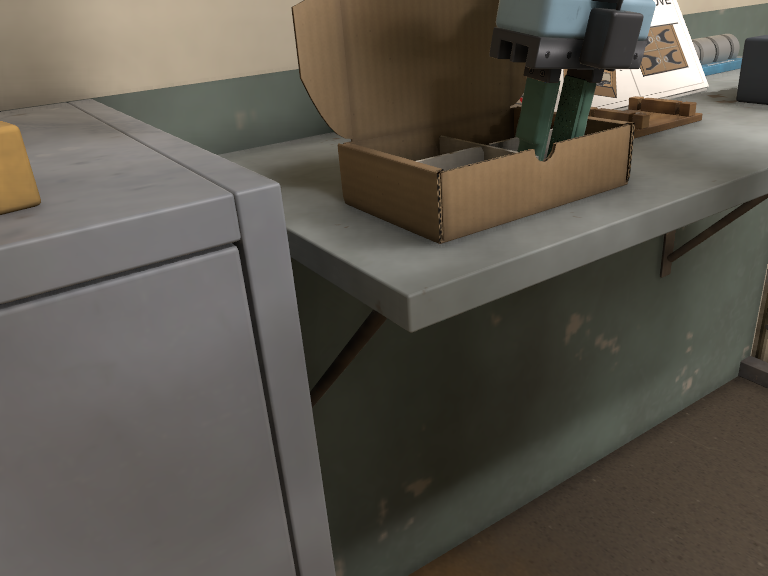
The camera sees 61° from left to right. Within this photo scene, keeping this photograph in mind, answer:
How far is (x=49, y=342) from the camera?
27.9 centimetres

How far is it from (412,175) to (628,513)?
3.618ft

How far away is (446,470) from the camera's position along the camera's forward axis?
3.820ft

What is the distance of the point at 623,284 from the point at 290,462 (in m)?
1.056

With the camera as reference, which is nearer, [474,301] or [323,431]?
[474,301]

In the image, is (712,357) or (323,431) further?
(712,357)

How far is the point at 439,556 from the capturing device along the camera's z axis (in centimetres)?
123.3

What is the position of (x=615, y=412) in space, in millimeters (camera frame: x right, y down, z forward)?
(502, 270, 1419)

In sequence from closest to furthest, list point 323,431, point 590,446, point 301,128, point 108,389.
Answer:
point 108,389 → point 301,128 → point 323,431 → point 590,446

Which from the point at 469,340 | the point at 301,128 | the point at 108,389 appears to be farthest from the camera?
the point at 469,340

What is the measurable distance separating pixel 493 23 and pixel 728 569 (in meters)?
1.074

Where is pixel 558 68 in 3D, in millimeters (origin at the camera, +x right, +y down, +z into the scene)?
(118, -149, 443)

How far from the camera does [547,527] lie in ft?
4.195

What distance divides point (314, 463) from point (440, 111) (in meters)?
0.325

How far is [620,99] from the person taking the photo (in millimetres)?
811

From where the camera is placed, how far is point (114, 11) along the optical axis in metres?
0.654

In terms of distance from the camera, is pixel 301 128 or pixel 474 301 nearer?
pixel 474 301

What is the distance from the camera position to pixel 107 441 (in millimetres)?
308

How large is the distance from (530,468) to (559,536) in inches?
5.31

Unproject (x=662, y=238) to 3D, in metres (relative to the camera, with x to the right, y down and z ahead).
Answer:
(0.557, -0.099, 1.308)

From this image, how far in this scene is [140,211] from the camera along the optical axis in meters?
0.287

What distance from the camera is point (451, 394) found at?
3.634ft

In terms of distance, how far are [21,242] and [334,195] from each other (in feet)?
1.083
